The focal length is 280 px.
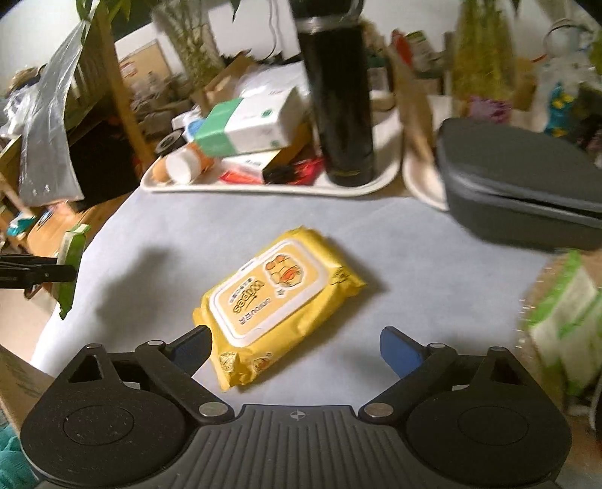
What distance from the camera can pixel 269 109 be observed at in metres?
0.305

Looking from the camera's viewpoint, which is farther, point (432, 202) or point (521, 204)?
point (432, 202)

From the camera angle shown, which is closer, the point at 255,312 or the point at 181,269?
the point at 255,312

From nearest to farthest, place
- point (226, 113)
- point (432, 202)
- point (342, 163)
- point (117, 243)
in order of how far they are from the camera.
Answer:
point (432, 202)
point (342, 163)
point (226, 113)
point (117, 243)

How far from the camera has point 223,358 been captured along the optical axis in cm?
20.6

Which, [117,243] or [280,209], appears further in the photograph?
[117,243]

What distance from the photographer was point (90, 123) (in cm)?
51.1

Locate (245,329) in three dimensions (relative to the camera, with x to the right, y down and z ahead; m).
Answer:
(-0.040, 0.052, 0.213)

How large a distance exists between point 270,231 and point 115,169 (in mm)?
546

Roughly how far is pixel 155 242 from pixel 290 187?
0.194m

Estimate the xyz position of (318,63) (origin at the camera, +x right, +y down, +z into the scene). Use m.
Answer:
(0.020, -0.182, 0.213)

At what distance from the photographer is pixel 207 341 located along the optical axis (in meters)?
0.118

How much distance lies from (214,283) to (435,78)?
0.656 metres

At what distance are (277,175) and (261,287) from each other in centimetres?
16.8

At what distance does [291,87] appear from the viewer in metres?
0.323

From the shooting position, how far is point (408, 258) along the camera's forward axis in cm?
25.2

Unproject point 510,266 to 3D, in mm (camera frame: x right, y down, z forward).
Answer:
(206, 4, 216)

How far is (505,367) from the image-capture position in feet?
0.220

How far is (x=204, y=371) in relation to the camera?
0.764ft

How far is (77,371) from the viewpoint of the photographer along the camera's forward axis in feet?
0.195

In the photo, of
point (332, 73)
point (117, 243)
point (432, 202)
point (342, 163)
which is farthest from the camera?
point (117, 243)

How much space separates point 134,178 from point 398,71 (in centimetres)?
65.8

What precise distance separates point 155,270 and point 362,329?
252 millimetres
